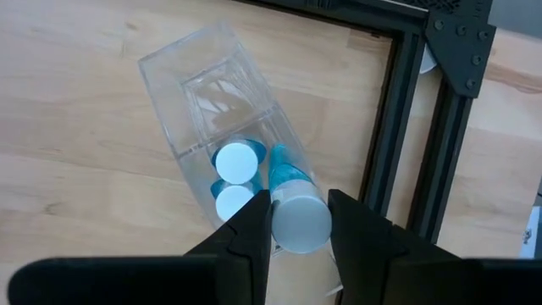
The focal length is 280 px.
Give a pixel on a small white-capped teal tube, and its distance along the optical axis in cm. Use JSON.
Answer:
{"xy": [295, 207], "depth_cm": 9.3}

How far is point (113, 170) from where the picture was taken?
0.230 meters

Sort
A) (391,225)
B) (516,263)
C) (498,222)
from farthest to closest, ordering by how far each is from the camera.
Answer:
(498,222)
(391,225)
(516,263)

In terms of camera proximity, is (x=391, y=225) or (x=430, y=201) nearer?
(x=391, y=225)

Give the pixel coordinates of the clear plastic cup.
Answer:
(222, 97)

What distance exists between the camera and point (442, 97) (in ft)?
0.800

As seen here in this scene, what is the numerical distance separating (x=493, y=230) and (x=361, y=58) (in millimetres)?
219

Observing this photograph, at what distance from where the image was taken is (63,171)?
0.227 metres

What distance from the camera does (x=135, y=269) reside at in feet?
0.110

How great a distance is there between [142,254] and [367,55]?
0.267 meters

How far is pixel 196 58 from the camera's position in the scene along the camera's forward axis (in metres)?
0.225

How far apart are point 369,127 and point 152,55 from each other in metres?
0.197

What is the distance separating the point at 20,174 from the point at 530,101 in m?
0.462

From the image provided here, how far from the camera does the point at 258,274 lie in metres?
0.070

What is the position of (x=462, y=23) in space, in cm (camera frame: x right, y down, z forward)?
(15.5, -10.6, 22.0)

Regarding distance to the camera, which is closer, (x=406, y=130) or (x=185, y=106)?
(x=185, y=106)

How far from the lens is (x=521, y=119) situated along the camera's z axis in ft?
0.848

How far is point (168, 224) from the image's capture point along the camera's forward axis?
0.241 metres

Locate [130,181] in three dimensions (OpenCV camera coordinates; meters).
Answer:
(-0.122, 0.024, 0.233)
